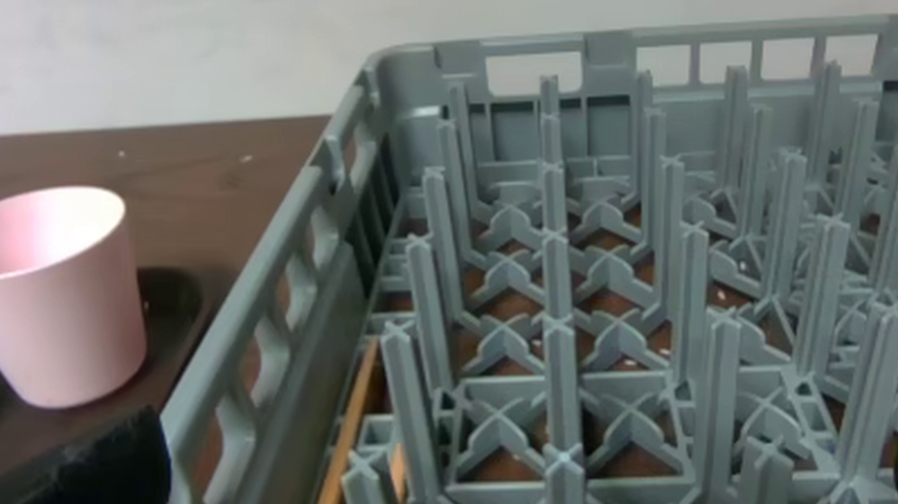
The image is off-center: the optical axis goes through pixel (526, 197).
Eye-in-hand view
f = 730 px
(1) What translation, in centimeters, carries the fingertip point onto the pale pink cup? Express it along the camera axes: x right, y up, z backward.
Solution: (-19.9, -1.6, -21.2)
